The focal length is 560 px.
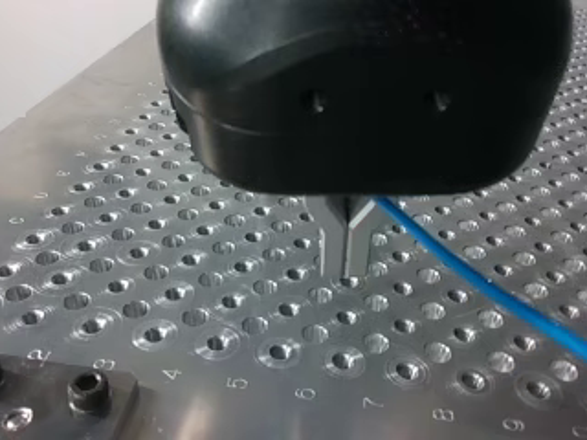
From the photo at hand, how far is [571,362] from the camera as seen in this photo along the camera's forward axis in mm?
179

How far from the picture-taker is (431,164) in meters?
0.09

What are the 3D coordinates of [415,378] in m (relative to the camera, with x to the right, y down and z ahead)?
(0.037, 0.049, 0.169)

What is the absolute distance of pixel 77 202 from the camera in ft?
0.78

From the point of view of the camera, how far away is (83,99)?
0.33 m

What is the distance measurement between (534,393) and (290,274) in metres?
0.09

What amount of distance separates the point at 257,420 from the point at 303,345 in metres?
0.03

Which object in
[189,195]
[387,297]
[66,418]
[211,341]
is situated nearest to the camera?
[66,418]

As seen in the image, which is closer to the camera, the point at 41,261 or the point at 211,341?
the point at 211,341

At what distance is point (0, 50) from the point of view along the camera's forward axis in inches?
52.22

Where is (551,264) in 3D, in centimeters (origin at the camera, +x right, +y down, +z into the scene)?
(10.4, 1.8, 22.4)

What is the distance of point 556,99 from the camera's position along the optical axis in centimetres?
38.6

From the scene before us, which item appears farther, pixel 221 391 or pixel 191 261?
pixel 191 261

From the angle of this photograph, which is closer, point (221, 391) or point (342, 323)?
point (221, 391)

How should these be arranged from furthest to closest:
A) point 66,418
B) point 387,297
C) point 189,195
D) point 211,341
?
point 189,195 > point 387,297 > point 211,341 > point 66,418

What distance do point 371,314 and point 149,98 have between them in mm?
213

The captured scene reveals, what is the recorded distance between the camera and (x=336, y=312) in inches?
7.56

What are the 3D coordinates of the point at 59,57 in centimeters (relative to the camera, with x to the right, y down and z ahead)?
(-54.0, -37.4, 131.5)

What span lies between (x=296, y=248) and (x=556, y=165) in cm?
16.5

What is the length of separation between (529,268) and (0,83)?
4.738ft

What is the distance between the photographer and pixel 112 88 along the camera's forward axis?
347 millimetres

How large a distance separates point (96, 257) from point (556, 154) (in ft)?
0.81

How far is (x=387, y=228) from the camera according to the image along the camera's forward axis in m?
0.24
